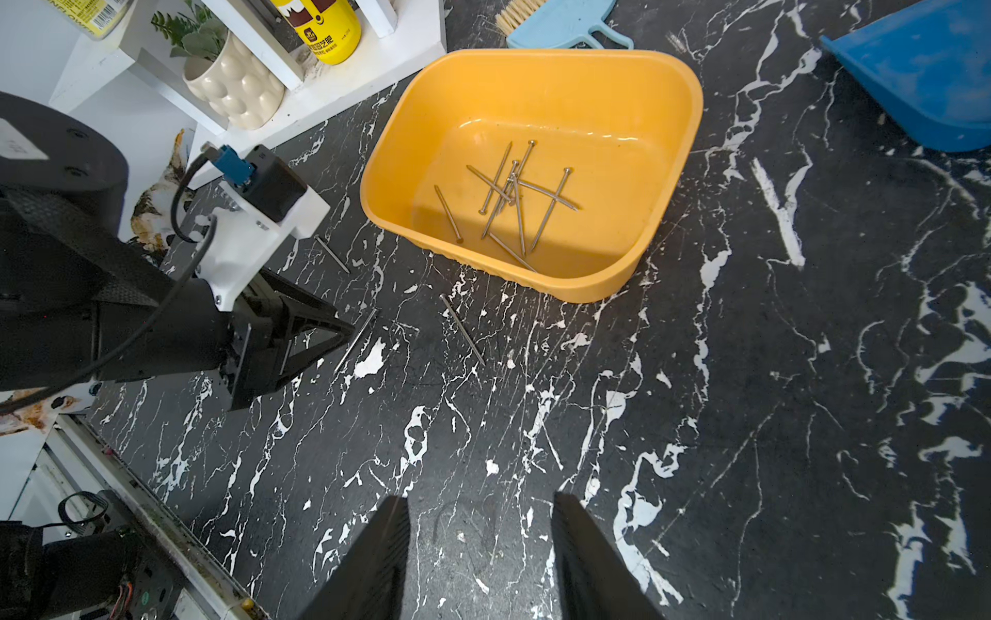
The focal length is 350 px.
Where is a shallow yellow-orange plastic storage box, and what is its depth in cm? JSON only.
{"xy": [670, 176], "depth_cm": 20.2}
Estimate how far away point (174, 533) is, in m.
0.377
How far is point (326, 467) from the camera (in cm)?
32.0
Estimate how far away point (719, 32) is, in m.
0.288
